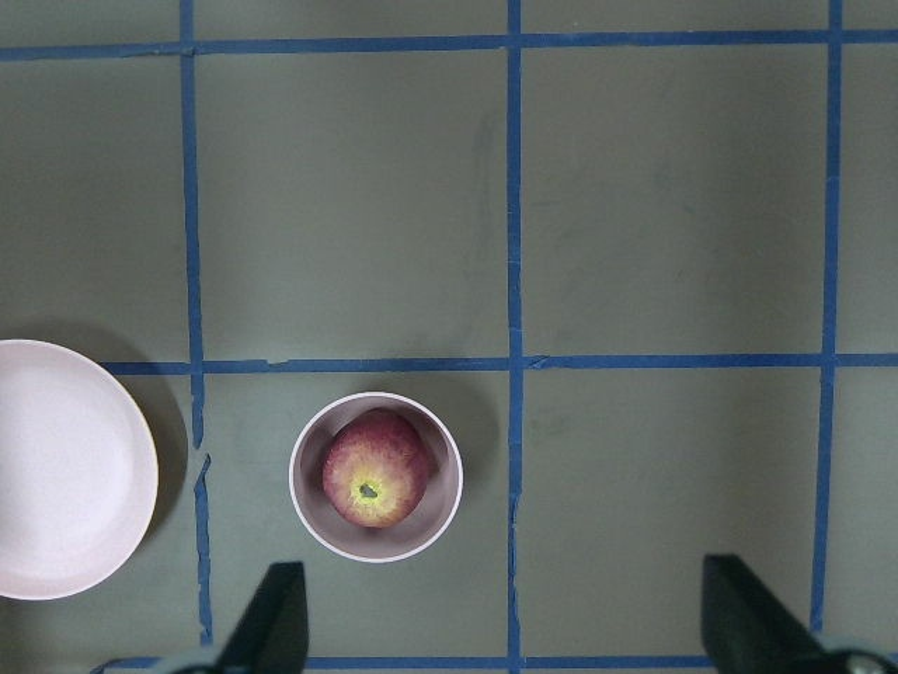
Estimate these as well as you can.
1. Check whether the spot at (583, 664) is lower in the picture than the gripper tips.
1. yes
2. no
1
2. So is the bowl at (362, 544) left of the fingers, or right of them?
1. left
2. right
1
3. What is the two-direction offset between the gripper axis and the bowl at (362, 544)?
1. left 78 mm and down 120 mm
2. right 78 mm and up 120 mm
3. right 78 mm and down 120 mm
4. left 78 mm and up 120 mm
1
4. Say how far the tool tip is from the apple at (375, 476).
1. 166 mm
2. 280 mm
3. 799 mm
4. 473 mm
2
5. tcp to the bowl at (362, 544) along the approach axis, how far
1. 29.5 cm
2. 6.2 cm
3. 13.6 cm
1
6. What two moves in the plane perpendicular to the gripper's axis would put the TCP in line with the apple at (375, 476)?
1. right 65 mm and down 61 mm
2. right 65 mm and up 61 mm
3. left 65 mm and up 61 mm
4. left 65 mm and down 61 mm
4
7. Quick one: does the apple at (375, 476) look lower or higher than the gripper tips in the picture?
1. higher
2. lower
1
